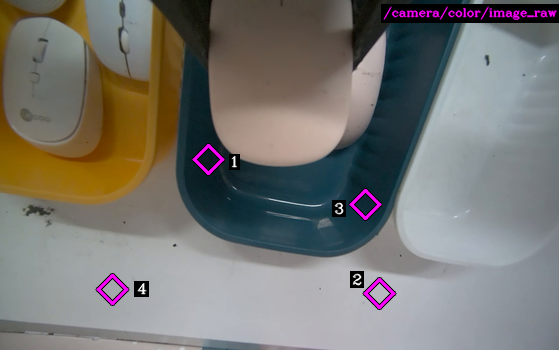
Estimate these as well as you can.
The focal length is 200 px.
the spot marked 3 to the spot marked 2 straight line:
16 cm.
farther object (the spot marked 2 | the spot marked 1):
The spot marked 2.
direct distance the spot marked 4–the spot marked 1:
20 cm.
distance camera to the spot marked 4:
23 cm.
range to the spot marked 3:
18 cm.
